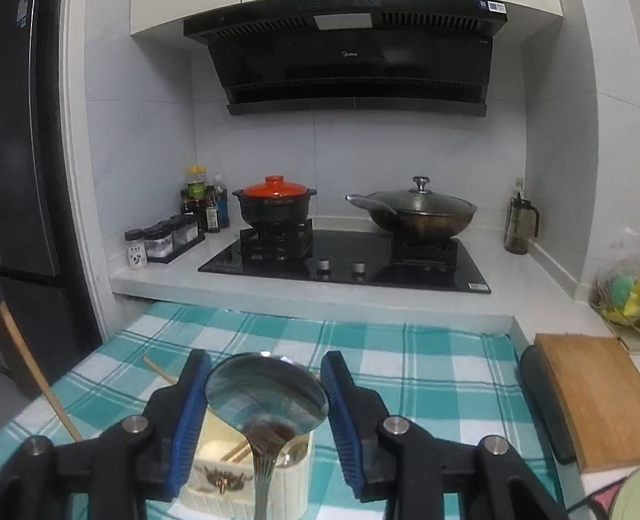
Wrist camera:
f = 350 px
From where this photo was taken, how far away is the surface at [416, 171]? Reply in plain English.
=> The camera sees the surface at [416, 171] at a depth of 114.1cm.
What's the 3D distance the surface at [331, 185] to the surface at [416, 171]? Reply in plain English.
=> Measured in 3D, the distance from the surface at [331, 185] to the surface at [416, 171] is 30.6cm.
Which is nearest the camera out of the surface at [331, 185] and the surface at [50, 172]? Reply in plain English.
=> Comparing the surface at [331, 185] with the surface at [50, 172], the nearer to the camera is the surface at [50, 172].
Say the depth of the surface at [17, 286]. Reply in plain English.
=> The photo places the surface at [17, 286] at a depth of 88.1cm.
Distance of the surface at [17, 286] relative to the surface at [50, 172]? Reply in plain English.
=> Straight-line distance, the surface at [50, 172] to the surface at [17, 286]: 55.4cm.
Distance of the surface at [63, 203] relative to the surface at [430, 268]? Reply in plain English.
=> The segment joining the surface at [430, 268] and the surface at [63, 203] has a length of 96.6cm.
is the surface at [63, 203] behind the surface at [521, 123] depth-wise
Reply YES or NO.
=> NO
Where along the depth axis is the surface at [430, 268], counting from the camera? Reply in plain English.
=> The surface at [430, 268] appears at a camera distance of 87.2cm.
